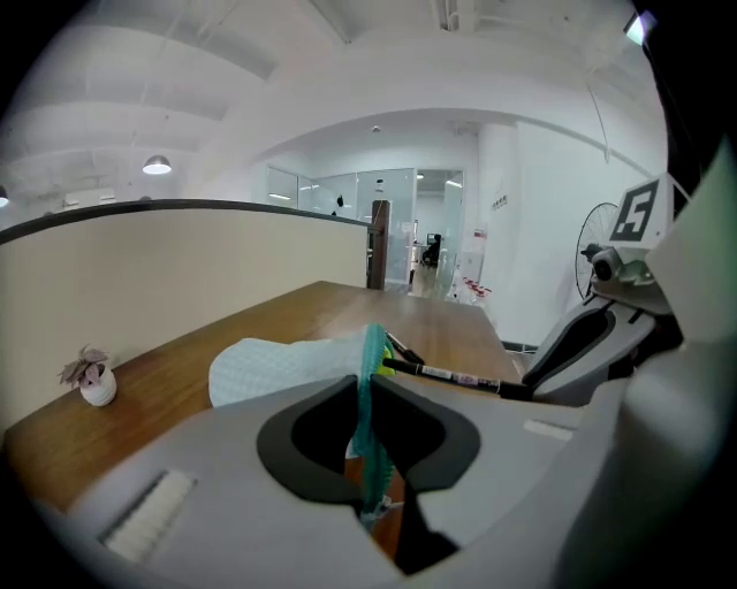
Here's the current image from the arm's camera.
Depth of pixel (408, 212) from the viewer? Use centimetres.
Close to 319.2 cm.
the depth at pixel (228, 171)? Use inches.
It's 88.2 in away.
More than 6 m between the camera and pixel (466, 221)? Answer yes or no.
No
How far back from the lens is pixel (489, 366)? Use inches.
9.4 in from the camera.
